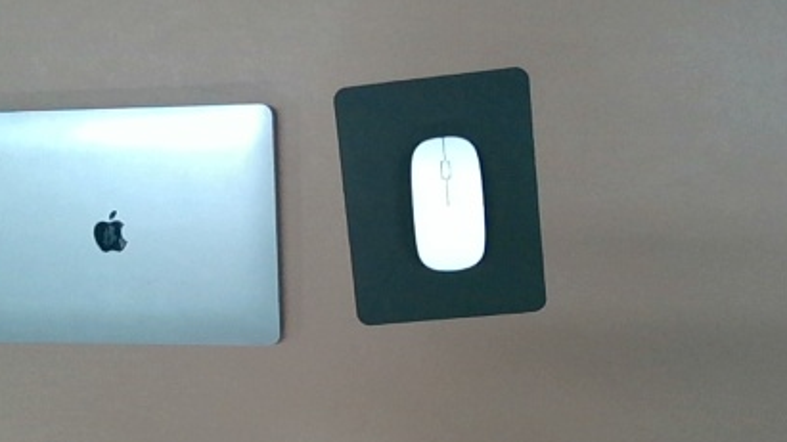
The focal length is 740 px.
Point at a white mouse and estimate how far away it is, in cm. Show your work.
Location: (449, 192)
Opposite edges: (443, 136), (452, 270)
Span in pixels = √((452 - 443)² + (270 - 136)²) = 134 px
Physical span ≈ 11.4 cm
Distance = focal length · physical span / span in pixels = 740 · 11.4 / 134 = 63.0 cm
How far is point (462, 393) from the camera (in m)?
0.656
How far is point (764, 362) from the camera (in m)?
0.627
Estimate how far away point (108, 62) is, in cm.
64.9
